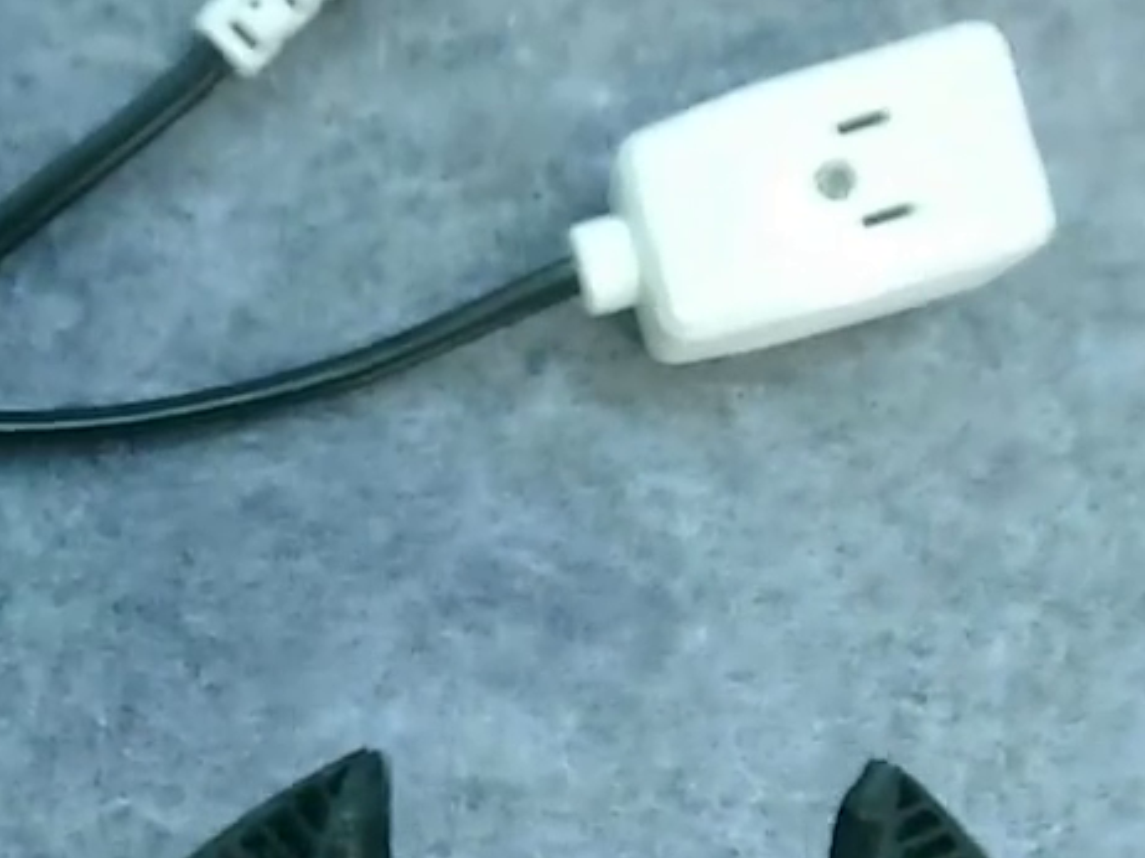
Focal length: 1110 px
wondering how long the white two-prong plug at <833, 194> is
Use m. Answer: I'd guess 0.056 m.
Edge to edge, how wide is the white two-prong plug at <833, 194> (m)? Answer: It measures about 0.031 m.
